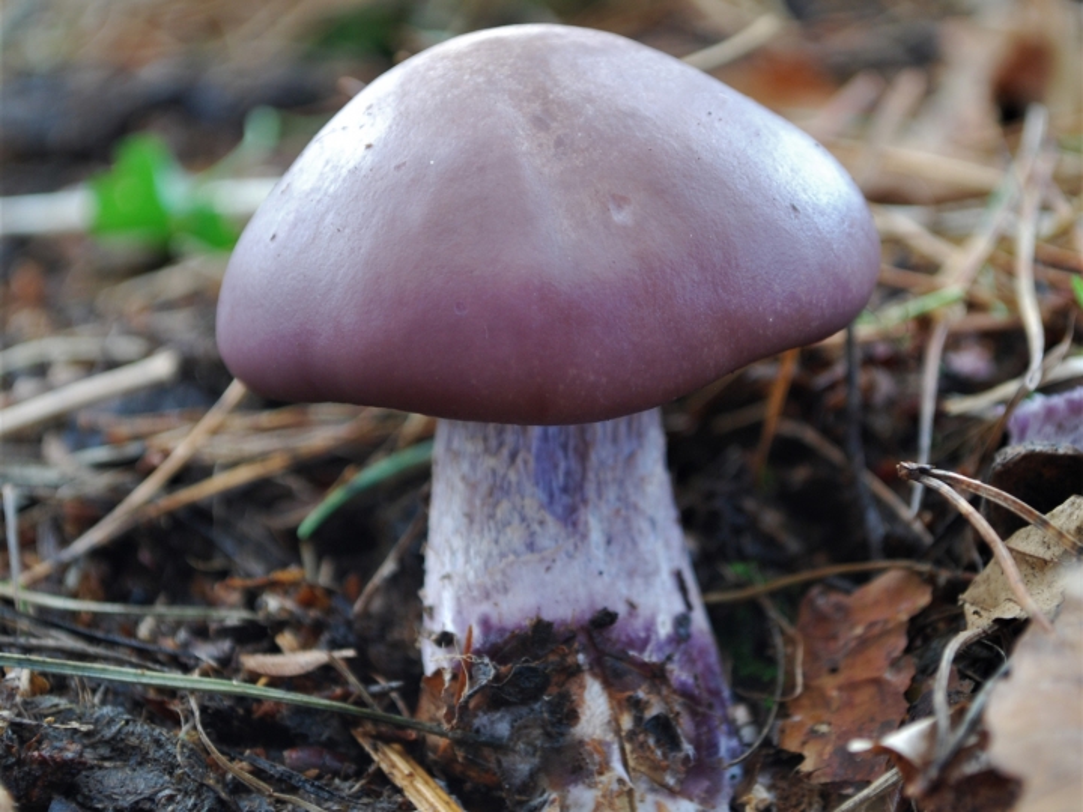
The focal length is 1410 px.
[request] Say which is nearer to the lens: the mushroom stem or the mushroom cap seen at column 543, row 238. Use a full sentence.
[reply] Between the mushroom cap seen at column 543, row 238 and the mushroom stem, the nearer to the camera turns out to be the mushroom cap.
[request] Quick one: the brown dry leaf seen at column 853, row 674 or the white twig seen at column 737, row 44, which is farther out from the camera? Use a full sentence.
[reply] Of the white twig seen at column 737, row 44 and the brown dry leaf seen at column 853, row 674, the one with the larger depth is the white twig.
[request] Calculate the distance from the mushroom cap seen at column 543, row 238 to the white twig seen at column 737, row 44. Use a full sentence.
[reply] The segment joining the mushroom cap seen at column 543, row 238 and the white twig seen at column 737, row 44 has a length of 17.3 cm.
